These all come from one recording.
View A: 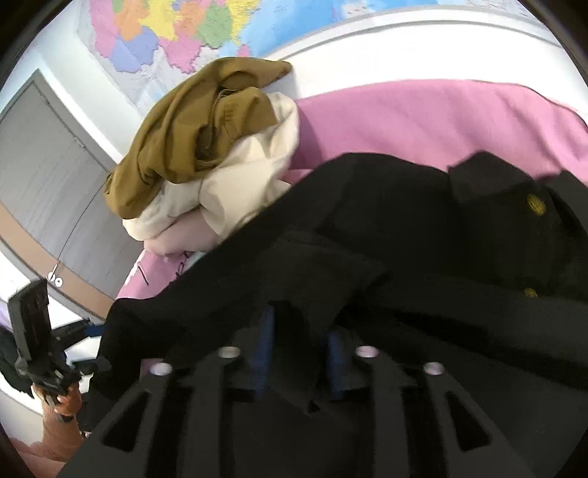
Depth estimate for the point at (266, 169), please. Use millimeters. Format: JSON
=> {"result_mm": 206}
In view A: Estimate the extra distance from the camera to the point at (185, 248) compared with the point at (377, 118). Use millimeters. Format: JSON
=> {"result_mm": 56}
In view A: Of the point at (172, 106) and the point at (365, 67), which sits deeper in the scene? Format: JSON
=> {"result": "point at (365, 67)"}
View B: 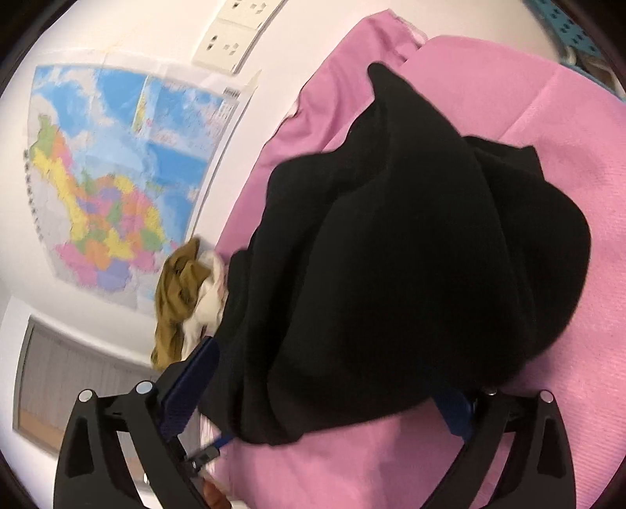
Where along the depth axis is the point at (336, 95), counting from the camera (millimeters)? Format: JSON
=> {"result_mm": 310}
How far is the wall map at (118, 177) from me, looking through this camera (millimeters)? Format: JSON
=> {"result_mm": 383}
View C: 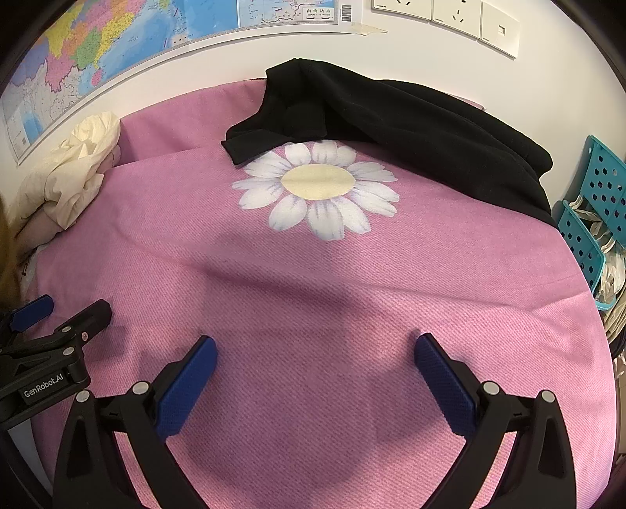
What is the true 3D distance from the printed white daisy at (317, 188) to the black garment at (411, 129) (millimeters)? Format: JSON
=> {"result_mm": 122}
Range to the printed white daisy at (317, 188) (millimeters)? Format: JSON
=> {"result_mm": 193}
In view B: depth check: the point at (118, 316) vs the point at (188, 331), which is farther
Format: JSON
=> {"result": "point at (118, 316)"}
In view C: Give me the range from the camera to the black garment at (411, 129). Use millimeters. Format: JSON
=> {"result_mm": 202}
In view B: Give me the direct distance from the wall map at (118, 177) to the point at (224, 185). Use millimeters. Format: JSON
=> {"result_mm": 269}
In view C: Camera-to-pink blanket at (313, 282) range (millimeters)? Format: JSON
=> {"result_mm": 132}
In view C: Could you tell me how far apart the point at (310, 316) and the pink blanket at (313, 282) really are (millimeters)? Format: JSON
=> {"result_mm": 19}
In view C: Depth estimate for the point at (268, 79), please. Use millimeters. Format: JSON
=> {"result_mm": 239}
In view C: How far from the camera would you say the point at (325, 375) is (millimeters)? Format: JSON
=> {"result_mm": 107}
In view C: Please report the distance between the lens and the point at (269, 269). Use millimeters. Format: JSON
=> {"result_mm": 141}
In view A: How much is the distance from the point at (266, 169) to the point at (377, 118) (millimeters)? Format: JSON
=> {"result_mm": 157}
